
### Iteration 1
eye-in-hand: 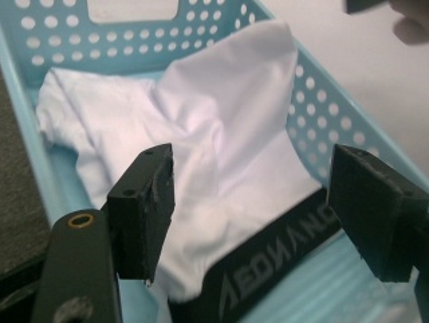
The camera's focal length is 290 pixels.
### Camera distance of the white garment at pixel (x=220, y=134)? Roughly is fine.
26 centimeters


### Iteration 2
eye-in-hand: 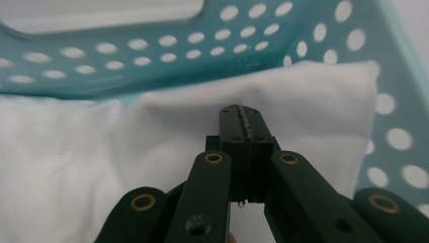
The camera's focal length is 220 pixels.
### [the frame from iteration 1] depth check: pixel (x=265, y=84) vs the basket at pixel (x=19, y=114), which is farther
pixel (x=265, y=84)

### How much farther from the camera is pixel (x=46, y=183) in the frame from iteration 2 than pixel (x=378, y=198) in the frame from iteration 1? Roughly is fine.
3 centimeters

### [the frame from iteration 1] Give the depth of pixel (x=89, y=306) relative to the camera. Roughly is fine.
5 centimeters

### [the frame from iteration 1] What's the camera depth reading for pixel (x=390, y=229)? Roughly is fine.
7 centimeters

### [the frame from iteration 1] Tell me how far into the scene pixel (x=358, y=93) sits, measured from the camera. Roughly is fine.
39 centimeters

